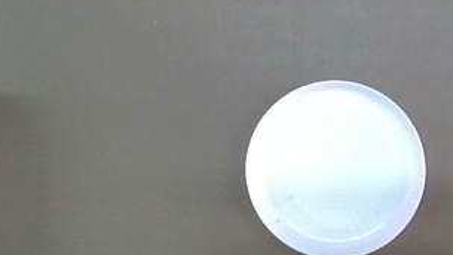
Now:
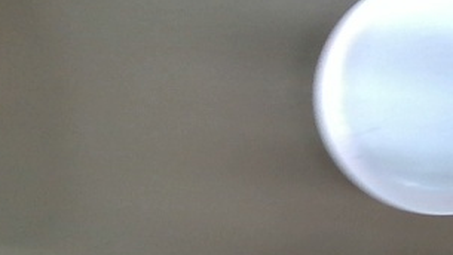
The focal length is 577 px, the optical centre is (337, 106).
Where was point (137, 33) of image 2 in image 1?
[108, 138]
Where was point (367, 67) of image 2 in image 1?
[281, 152]
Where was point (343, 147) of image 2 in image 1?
[267, 214]
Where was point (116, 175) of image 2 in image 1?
[86, 253]
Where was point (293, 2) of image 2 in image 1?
[225, 109]
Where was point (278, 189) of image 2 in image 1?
[218, 252]
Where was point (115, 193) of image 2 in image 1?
out of view
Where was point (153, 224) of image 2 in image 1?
out of view
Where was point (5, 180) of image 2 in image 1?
out of view
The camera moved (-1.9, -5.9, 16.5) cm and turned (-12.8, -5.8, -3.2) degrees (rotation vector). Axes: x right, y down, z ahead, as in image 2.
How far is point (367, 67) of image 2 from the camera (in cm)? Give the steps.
In image 1: (281, 152)
Lens distortion: small
Without the rotation = (281, 152) rotated by (12.8, 5.8, 3.2) degrees = (341, 21)
Parallax in y = 21 − 67 = -46 px
Pixels from centre = 21 − 106 = -85 px
Depth = (focal length × move down − pixels from centre × move ahead) / parallax = (577 × (-5.9) − (-85) × 16.5) / (-46) = (-3404.3 − (-1402.5)) / (-46) = -2001.8 / (-46) = 43.5 cm
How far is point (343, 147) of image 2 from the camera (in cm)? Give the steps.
In image 1: (267, 214)
Lens distortion: small
Without the rotation = (267, 214) rotated by (12.8, 5.8, 3.2) degrees = (324, 81)
Parallax in y = 81 − 147 = -66 px
Pixels from centre = 81 − 106 = -25 px
Depth = (focal length × move down − pixels from centre × move ahead) / parallax = (577 × (-5.9) − (-25) × 16.5) / (-66) = (-3404.3 − (-412.5)) / (-66) = -2991.8 / (-66) = 45.3 cm
